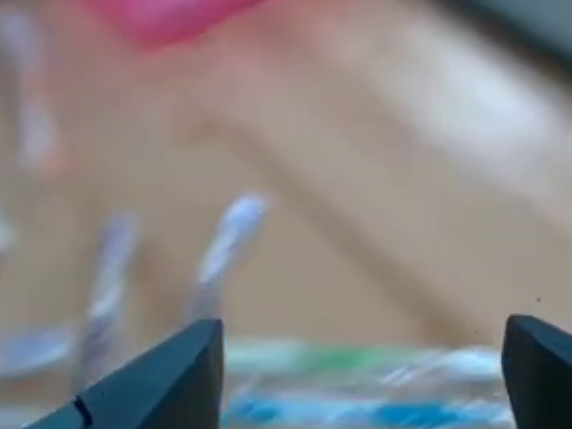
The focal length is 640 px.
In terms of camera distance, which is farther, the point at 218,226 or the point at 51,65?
the point at 51,65

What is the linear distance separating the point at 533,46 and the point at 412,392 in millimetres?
322

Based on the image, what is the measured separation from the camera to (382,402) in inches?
11.95

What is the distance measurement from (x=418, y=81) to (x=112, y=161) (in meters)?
0.231

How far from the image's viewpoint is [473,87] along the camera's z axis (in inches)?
18.83

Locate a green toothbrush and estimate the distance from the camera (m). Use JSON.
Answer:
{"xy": [371, 365], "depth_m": 0.318}

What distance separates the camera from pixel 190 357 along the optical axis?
0.087 m

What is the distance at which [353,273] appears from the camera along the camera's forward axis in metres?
0.366

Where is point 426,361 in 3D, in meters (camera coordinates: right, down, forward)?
(0.071, 0.074, 0.314)

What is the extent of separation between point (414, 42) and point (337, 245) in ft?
0.732

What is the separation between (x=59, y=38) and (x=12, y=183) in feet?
0.539

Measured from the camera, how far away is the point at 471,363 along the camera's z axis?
30.9 cm

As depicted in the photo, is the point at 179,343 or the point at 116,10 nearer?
the point at 179,343

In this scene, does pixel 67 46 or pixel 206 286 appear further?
pixel 67 46

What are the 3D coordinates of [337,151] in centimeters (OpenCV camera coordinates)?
(3.6, -4.2, 43.3)

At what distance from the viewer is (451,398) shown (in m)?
0.302

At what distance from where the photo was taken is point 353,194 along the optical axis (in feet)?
1.333

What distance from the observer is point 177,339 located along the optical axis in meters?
0.095
